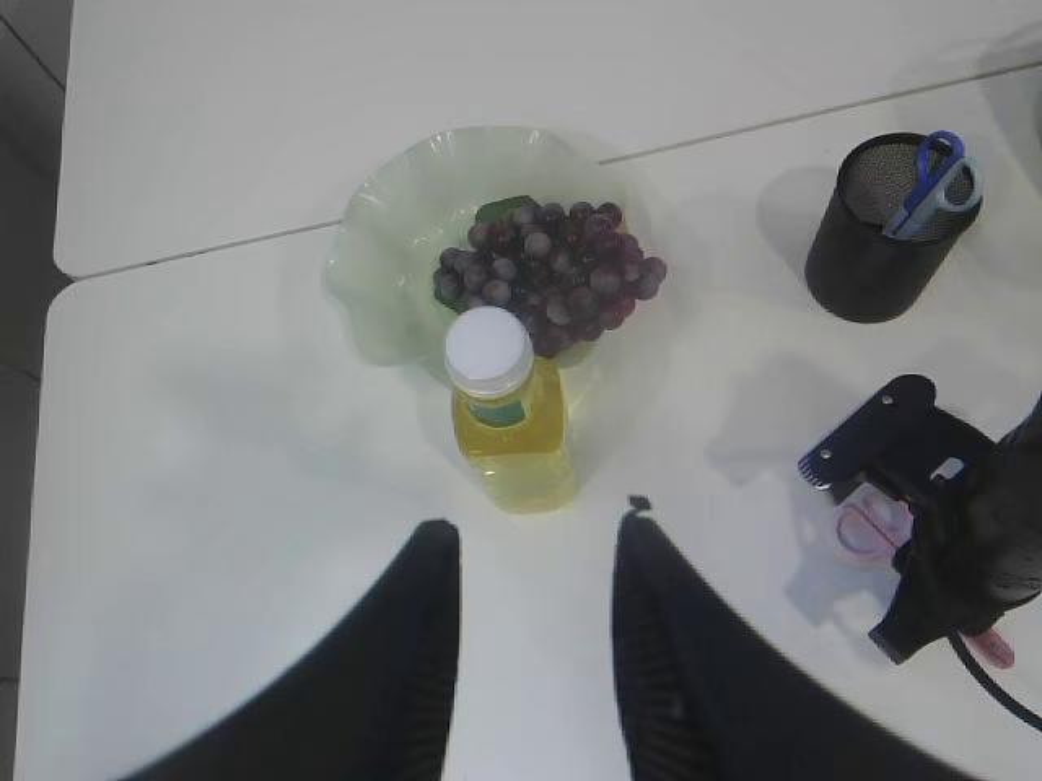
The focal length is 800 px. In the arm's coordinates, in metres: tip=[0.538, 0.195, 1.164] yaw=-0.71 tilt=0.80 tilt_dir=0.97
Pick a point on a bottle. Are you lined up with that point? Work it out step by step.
Bottle: at (508, 414)
Spot straight below the gripper: (599, 700)
Offset right in the picture ~ -0.039 m
Offset up in the picture ~ 0.126 m
Picture right, in the arm's axes = (cos(yaw), sin(yaw)) = (cos(-0.71), sin(-0.71)) = (0.758, -0.652)
Picture up, in the arm's axes = (-sin(yaw), cos(yaw)) = (0.652, 0.758)
Move = offset right * picture right + offset up * picture up = -0.039 * (0.758, -0.652) + 0.126 * (0.652, 0.758) = (0.053, 0.121) m
Goal = tip + move = (0.538, 0.195) + (0.053, 0.121) = (0.591, 0.316) m
Distance to move = sqrt(0.053**2 + 0.121**2) = 0.132 m
Lined up (within 0.02 m)? 0.132 >= 0.02, so no
